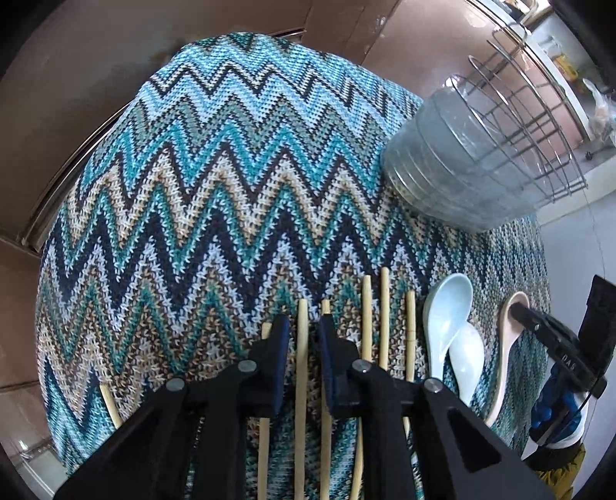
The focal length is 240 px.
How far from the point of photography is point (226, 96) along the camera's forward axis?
0.511 feet

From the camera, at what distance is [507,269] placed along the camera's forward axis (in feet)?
0.649

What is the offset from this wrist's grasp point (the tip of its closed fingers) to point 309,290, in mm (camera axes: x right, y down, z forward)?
(3, -17, 3)

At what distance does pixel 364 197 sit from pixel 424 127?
0.218ft

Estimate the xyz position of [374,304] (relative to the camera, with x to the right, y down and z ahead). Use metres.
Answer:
(0.043, 0.029, 0.143)

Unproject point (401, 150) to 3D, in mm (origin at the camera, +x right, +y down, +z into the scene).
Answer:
(68, -77, 144)

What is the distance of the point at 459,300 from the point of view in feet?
0.465

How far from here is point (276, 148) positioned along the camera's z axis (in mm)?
153

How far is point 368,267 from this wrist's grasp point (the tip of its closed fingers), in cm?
5.3

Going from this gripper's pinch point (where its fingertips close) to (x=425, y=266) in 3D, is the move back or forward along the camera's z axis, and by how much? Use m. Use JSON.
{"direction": "forward", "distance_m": 0.031}

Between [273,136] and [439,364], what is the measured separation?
0.203m

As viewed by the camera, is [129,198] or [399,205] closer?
[129,198]

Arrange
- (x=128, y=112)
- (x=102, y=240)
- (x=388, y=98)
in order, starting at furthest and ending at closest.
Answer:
(x=388, y=98), (x=128, y=112), (x=102, y=240)

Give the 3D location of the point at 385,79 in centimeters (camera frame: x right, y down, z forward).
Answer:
(10.5, -23.4, 23.0)

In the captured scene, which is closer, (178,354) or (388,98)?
(178,354)

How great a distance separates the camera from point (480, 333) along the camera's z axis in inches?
6.44

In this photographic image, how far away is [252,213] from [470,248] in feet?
0.637

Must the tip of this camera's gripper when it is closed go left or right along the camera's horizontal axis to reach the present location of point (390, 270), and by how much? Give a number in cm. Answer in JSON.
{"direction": "right", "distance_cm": 5.8}

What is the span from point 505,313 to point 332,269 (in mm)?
205

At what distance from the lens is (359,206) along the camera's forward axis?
6.20 inches

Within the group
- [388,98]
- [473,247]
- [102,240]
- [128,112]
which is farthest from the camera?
[388,98]

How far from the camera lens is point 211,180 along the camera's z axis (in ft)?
0.440

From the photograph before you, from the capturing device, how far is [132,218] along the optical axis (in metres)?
0.113

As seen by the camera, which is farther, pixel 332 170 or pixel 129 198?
pixel 332 170

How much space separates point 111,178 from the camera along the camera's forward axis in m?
0.112

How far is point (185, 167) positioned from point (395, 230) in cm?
15.1

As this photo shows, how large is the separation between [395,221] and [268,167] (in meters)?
0.098
